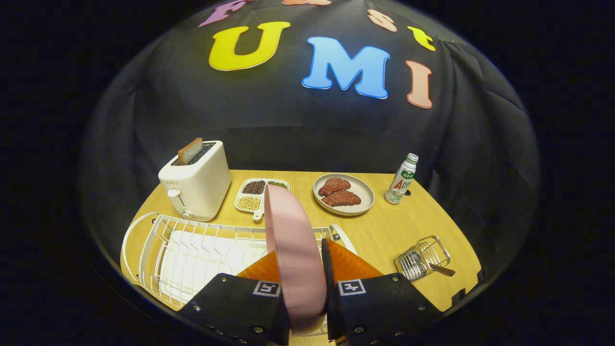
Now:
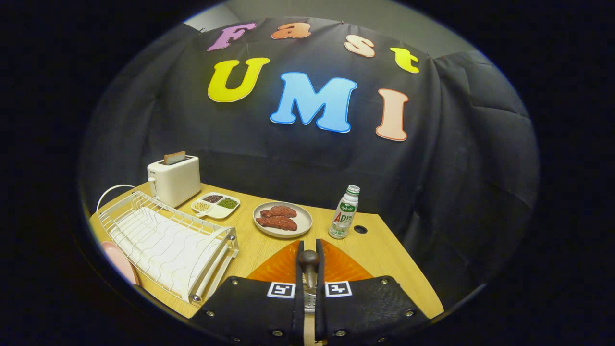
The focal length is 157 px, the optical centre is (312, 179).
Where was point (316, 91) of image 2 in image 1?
[351, 57]
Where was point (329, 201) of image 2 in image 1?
[369, 164]
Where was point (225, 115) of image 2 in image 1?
[241, 84]
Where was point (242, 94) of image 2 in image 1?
[262, 59]
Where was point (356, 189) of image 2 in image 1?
[416, 158]
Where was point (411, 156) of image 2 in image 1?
[434, 122]
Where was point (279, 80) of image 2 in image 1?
[306, 44]
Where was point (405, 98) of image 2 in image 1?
[429, 71]
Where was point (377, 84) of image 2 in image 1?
[404, 56]
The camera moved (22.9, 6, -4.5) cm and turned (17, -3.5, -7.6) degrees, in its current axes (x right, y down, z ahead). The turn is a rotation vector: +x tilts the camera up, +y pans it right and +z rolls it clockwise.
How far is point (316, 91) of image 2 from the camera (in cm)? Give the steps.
Same point in image 1: (351, 57)
Lens distortion: too large to triangulate
Estimated depth ~ 60.7 cm
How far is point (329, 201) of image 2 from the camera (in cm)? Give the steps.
Same point in image 1: (369, 164)
Lens distortion: small
Corrected for the turn = (369, 164) rotated by (-17, 3.5, 7.6) degrees = (380, 220)
Disparity in x = 380 - 329 = 51 px
Pixels from centre = 380 - 312 = 68 px
Depth = (focal length * move right - pixels from centre * move ahead) / disparity = (157 * 22.9 - 68 * (-4.5)) / 51 = (3595.3 - (-306)) / 51 = 3901.3 / 51 = 76.5 cm
